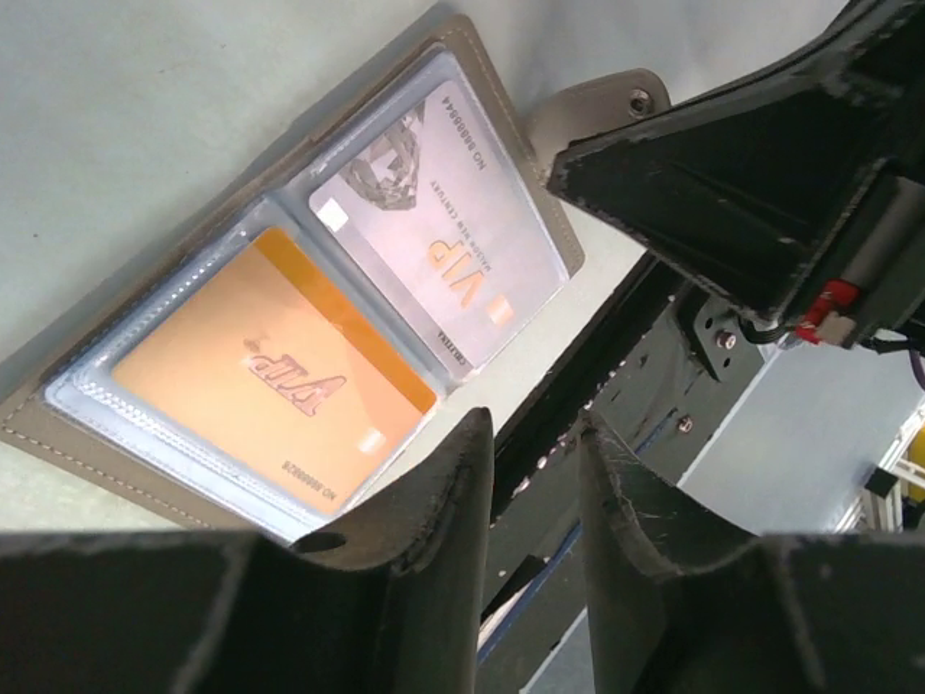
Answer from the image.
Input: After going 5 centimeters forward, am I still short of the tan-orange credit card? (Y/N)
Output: N
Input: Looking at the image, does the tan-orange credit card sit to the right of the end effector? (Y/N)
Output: N
